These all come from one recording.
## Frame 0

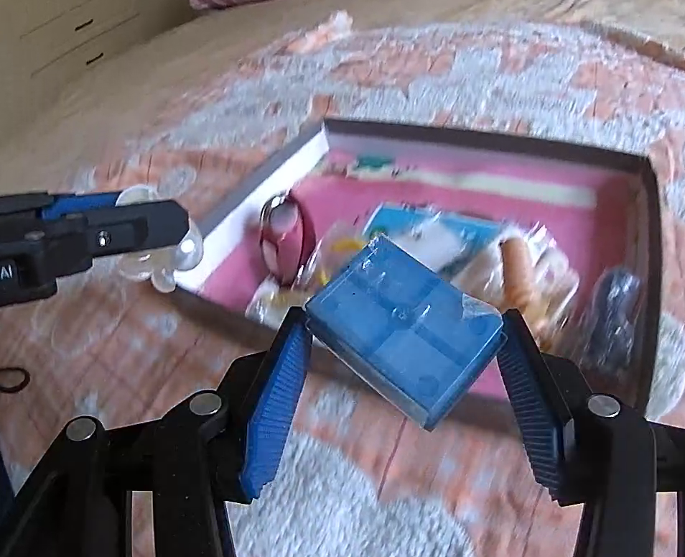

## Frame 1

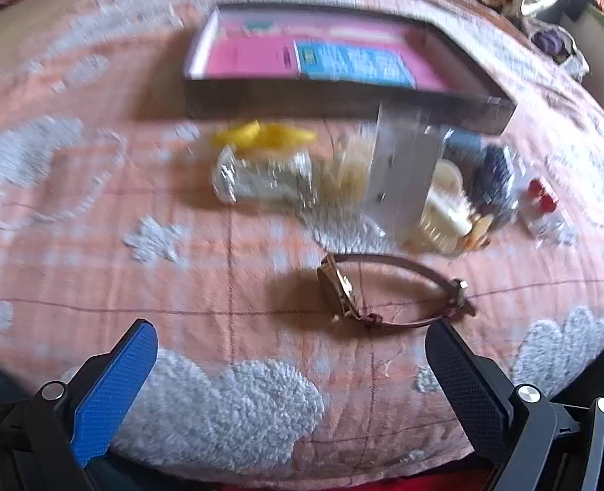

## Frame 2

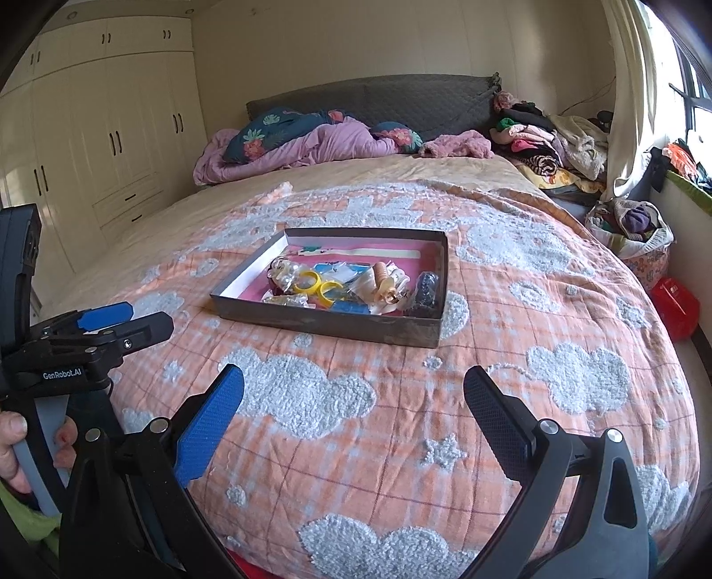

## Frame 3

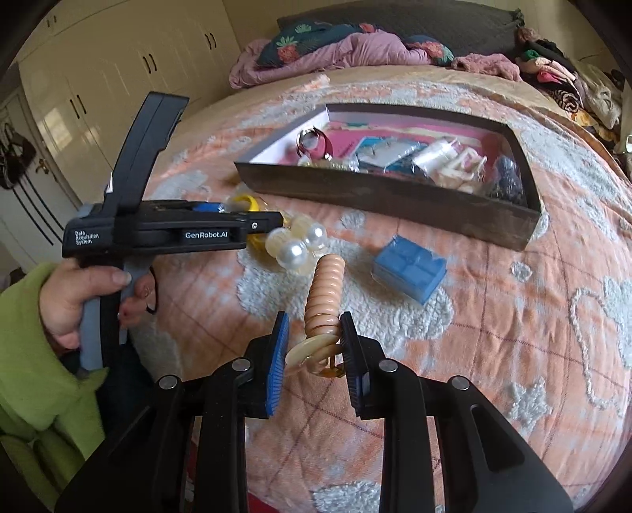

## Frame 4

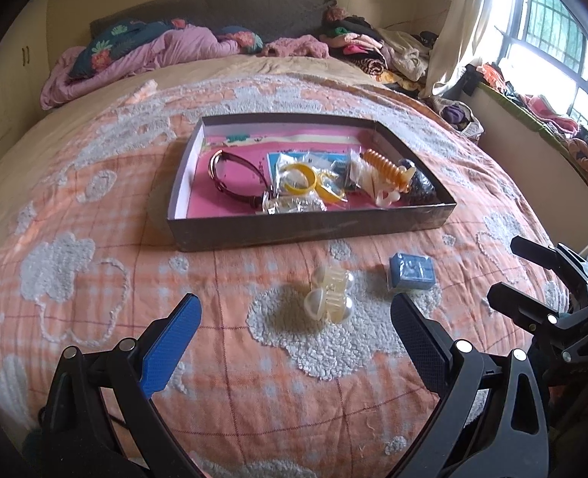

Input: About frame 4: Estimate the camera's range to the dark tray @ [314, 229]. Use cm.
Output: 20.4
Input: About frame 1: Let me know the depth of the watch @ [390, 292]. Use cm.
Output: 18.9
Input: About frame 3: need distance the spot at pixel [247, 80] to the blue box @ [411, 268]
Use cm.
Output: 175.8
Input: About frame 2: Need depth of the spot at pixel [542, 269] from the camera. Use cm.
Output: 37.2
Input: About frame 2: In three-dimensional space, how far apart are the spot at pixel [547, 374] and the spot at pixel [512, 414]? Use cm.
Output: 21.2
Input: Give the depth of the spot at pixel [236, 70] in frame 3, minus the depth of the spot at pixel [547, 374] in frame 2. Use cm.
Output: 106.4
